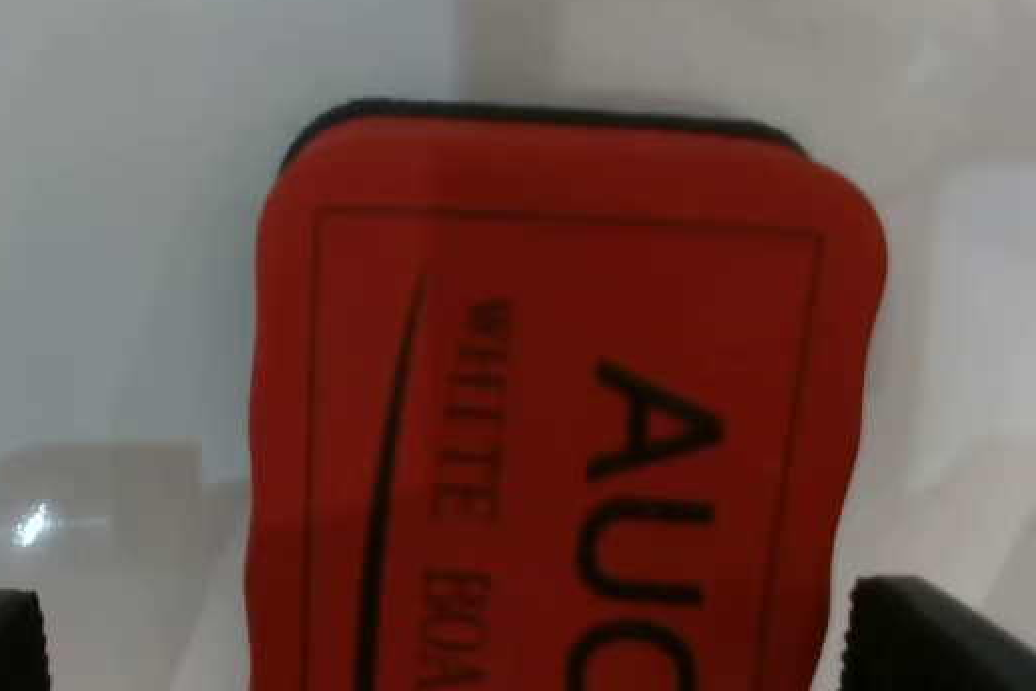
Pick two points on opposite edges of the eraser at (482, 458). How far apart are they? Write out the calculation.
Real size ≈ 5.4 cm
Opposite edges: (251, 447), (849, 478)
Size in pixels = sqrt((849 - 251)^2 + (478 - 447)^2) = 599 px
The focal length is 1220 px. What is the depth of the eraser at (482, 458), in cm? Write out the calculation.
Distance from the camera = focal length * real size / size in pixels = 1220 * 5.4 / 599 = 11.0 cm
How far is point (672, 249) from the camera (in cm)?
10.4
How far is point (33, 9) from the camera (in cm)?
11.6
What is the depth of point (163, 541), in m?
0.13
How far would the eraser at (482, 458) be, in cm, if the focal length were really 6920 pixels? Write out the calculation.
Distance from the camera = focal length * real size / size in pixels = 6920 * 5.4 / 599 = 62.4 cm
